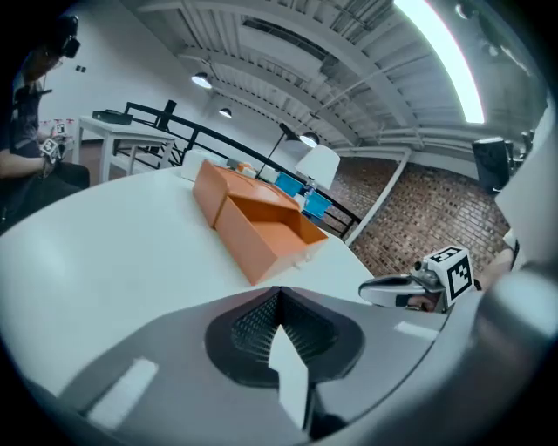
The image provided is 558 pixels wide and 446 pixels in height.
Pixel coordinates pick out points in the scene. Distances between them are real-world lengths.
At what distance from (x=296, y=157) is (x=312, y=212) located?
15.716ft

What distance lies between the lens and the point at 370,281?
194 mm

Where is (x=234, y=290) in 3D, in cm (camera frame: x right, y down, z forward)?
(-5.1, 7.8, 13.7)

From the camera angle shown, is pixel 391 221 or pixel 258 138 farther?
pixel 258 138

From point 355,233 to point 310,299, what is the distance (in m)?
2.453

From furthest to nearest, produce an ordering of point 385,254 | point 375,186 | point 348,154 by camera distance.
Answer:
point 348,154
point 375,186
point 385,254

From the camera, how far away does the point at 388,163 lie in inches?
82.31

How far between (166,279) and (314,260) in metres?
0.288

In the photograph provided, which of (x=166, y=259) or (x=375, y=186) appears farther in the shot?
(x=375, y=186)

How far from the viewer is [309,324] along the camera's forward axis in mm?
67

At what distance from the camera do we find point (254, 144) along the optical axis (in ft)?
15.269

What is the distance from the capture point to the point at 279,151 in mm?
4819

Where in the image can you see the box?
(261, 230)

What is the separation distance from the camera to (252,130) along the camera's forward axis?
175.53 inches

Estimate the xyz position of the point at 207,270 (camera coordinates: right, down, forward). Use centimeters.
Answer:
(-8.5, 5.7, 13.9)

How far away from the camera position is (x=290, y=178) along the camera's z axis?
83.3cm

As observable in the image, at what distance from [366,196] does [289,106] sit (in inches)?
142.53

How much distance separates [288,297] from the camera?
92mm
